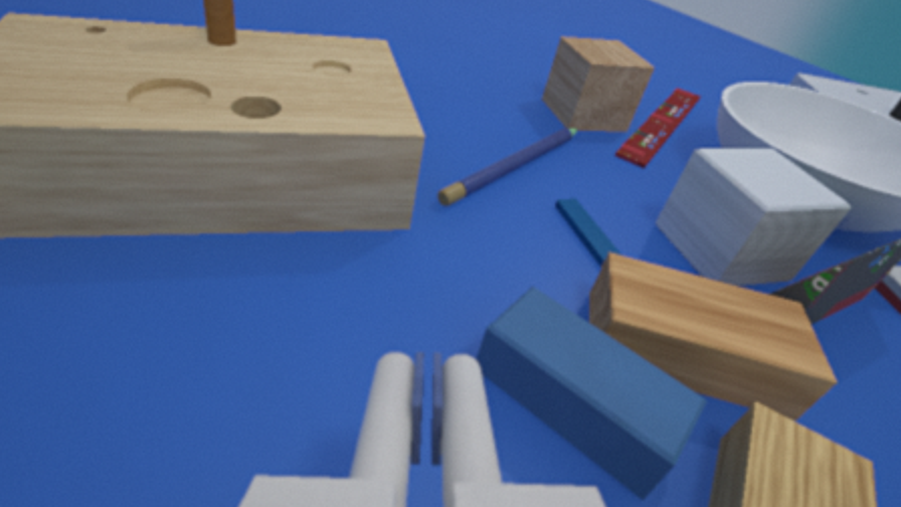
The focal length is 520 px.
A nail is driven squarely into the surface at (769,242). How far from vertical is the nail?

around 90°

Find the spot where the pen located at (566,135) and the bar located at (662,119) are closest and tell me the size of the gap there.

around 2.9 cm

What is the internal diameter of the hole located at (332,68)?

around 1.9 cm

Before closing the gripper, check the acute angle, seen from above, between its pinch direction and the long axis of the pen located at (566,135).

around 48°

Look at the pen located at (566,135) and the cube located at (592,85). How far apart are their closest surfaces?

around 0.6 cm

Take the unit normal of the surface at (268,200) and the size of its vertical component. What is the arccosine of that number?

around 90°

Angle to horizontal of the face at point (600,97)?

around 90°

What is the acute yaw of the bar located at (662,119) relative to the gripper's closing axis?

around 56°

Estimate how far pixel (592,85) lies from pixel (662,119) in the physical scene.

around 8.6 cm

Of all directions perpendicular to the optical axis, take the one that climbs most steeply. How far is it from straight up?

around 41°

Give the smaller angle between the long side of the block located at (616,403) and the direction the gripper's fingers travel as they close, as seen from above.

around 40°

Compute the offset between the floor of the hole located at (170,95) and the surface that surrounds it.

around 0.4 cm

